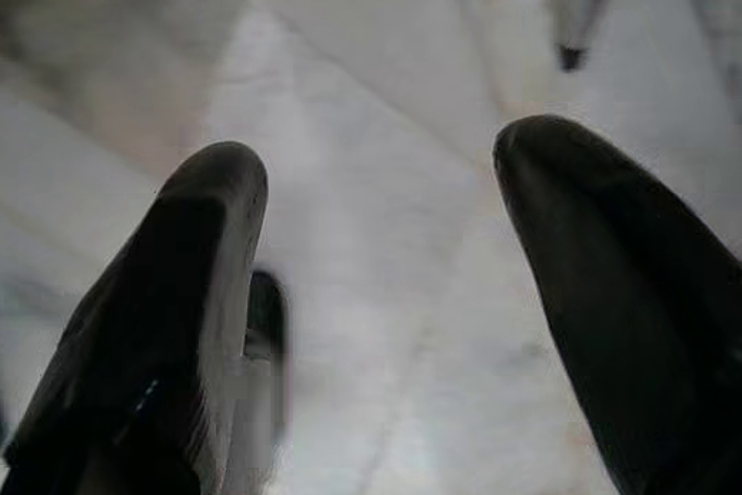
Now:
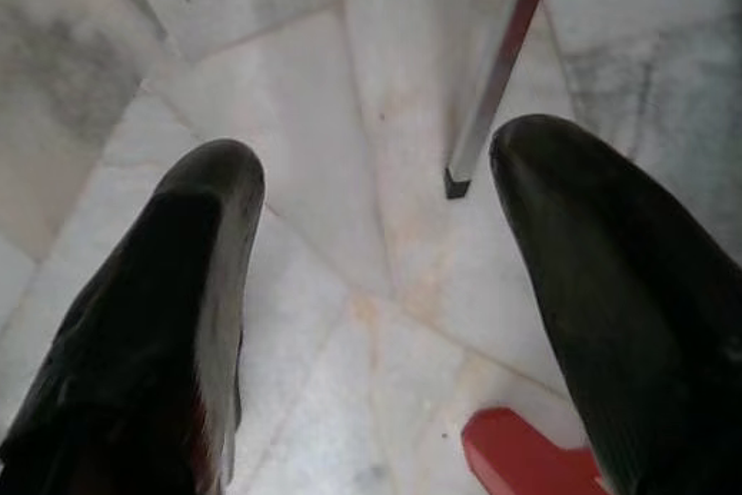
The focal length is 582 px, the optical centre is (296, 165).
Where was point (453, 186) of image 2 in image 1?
[570, 57]
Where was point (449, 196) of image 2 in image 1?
[566, 69]
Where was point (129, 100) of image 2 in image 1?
[236, 17]
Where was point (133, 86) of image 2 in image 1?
[238, 3]
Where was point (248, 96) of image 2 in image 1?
out of view
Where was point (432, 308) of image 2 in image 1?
hidden
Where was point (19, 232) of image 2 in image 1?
[146, 160]
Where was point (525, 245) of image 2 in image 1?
on the gripper
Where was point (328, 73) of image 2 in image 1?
out of view
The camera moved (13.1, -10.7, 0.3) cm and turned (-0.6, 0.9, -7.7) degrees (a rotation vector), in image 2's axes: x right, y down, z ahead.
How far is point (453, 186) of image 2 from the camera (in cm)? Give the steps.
Same point in image 1: (570, 57)
Lens distortion: small
With the camera's turn undone = (570, 57) rotated by (0.6, -0.9, 7.7) degrees = (572, 88)
Parallax in x = 572 - 453 = 119 px
Pixels from centre = 572 - 296 = 276 px
Depth = (focal length * move right - pixels from centre * move ahead) / parallax = (582 * 13.1 - 276 * 0.3) / 119 = (7624.2 - 82.8) / 119 = 7541.4 / 119 = 63.4 cm
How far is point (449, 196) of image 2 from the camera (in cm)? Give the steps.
Same point in image 1: (566, 69)
Lens distortion: small
With the camera's turn undone = (566, 69) rotated by (0.6, -0.9, 7.7) degrees = (566, 100)
Parallax in x = 566 - 449 = 117 px
Pixels from centre = 566 - 296 = 270 px
Depth = (focal length * move right - pixels from centre * move ahead) / parallax = (582 * 13.1 - 270 * 0.3) / 117 = (7624.2 - 81) / 117 = 7543.2 / 117 = 64.5 cm
